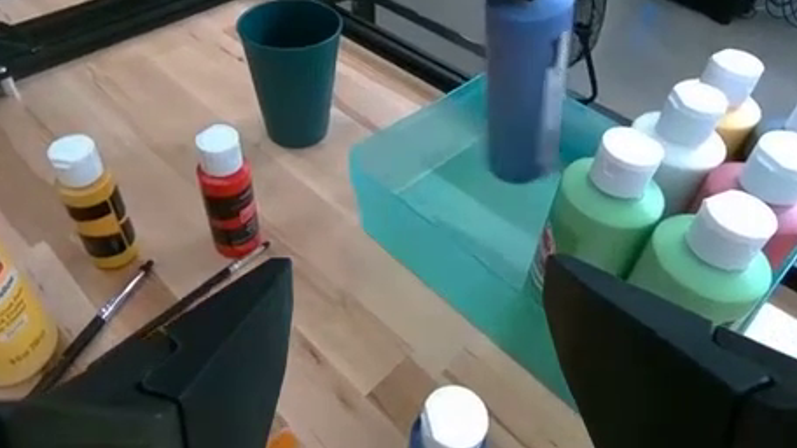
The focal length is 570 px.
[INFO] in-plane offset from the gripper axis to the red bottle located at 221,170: Left 11 cm; down 6 cm
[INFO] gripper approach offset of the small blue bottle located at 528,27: 22 cm
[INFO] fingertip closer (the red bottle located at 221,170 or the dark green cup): The red bottle
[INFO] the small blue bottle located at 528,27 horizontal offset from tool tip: Right 7 cm
